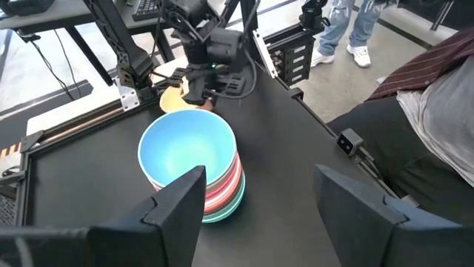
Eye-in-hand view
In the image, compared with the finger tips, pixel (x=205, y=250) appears lower.
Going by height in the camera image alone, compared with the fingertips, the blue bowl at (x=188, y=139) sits higher.
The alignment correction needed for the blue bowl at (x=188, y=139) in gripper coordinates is 101 mm to the left and 97 mm down.
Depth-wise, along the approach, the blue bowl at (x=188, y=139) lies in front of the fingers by 303 mm.
